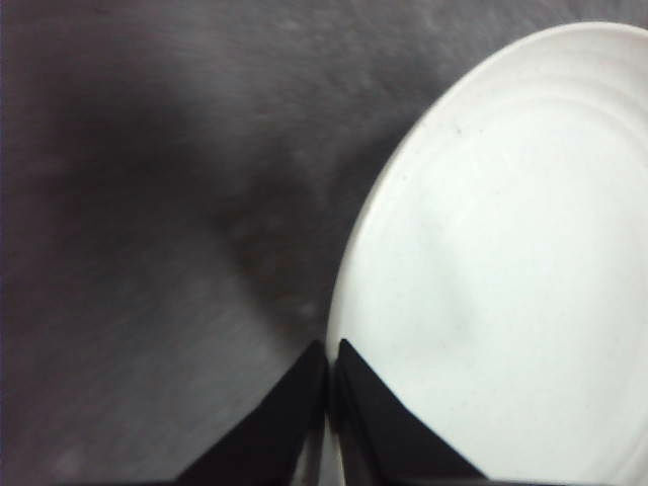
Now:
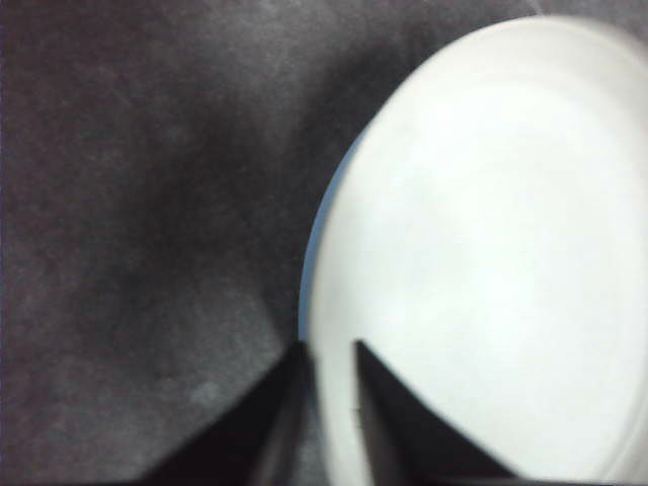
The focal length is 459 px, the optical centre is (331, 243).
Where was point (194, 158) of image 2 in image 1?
[310, 170]
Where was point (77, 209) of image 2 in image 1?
[246, 192]
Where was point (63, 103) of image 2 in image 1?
[242, 134]
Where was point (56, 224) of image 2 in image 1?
[235, 199]
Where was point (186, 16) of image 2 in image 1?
[309, 93]
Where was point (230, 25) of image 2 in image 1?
[332, 99]
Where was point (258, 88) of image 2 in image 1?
[347, 134]
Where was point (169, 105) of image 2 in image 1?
[298, 140]
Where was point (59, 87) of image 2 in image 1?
[241, 125]
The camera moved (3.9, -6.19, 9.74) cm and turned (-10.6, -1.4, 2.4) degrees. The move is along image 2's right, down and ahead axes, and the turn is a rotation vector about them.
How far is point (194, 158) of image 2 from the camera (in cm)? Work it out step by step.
Match in image 1: (310, 170)
Lens distortion: small
With the camera's turn undone = (310, 170) rotated by (10.6, 1.4, -2.4) degrees = (315, 80)
Parallax in x = 315 − 194 = 121 px
Pixels from centre = 315 − 331 = -16 px
Depth = (focal length × move right − pixels from centre × move ahead) / parallax = (459 × 3.9 − (-16) × 9.74) / 121 = (1790.1 − (-155.84)) / 121 = 1945.94 / 121 = 16.1 cm
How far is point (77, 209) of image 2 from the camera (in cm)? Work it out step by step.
Match in image 1: (246, 192)
Lens distortion: small
With the camera's turn undone = (246, 192) rotated by (10.6, 1.4, -2.4) degrees = (251, 107)
Parallax in x = 251 − 77 = 174 px
Pixels from centre = 251 − 331 = -80 px
Depth = (focal length × move right − pixels from centre × move ahead) / parallax = (459 × 3.9 − (-80) × 9.74) / 174 = (1790.1 − (-779.2)) / 174 = 2569.3 / 174 = 14.8 cm
